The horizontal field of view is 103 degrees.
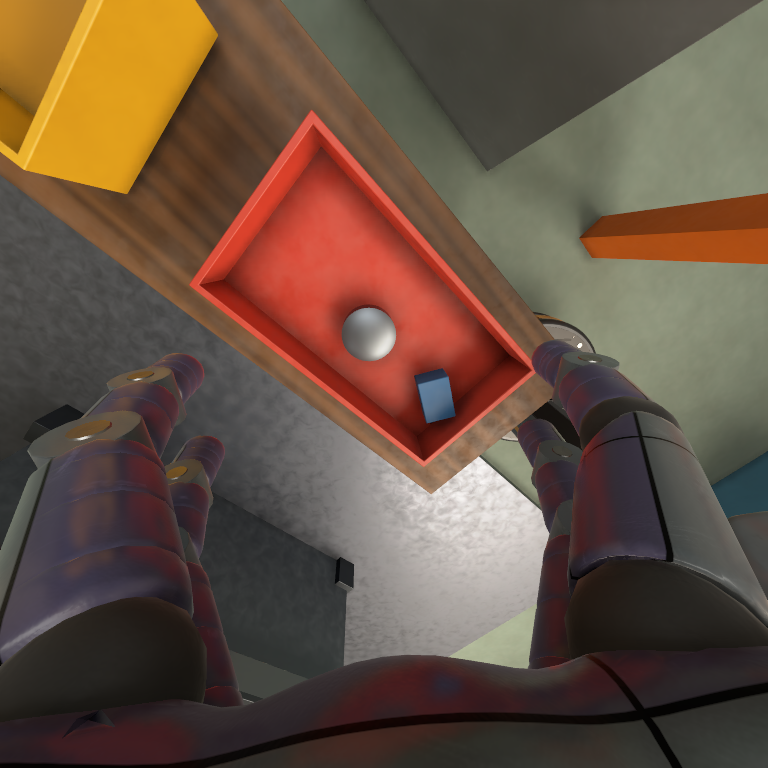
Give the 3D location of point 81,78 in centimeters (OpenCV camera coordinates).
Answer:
(-31.4, -31.7, 31.3)

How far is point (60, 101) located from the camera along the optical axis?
0.31 meters

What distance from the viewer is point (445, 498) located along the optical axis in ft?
6.04

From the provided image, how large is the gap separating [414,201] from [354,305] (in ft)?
0.66

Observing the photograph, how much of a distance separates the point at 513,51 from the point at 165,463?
6.890 ft

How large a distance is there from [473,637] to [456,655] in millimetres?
405

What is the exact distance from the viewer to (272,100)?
0.45 metres

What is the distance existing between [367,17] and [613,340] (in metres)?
1.69

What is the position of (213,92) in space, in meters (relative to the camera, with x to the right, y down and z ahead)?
(-0.249, -0.426, 0.441)

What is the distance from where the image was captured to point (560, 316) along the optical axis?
4.875 ft

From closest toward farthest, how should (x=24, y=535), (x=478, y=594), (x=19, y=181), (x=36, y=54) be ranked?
(x=24, y=535) → (x=36, y=54) → (x=19, y=181) → (x=478, y=594)

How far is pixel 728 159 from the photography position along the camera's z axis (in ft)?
4.13

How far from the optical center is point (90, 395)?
1426 millimetres

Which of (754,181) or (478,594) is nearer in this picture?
(754,181)

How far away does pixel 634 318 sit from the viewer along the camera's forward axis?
4.974 feet

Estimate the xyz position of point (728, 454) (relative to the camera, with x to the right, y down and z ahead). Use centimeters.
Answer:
(220.5, 45.1, 193.3)

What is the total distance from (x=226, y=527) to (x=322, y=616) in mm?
715

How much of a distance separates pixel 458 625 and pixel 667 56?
3.11 meters

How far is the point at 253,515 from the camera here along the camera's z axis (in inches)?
70.27

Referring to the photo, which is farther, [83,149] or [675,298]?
[675,298]

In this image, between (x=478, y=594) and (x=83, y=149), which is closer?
(x=83, y=149)

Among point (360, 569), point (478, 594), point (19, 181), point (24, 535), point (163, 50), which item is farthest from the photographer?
point (478, 594)

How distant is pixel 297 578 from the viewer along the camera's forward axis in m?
1.70
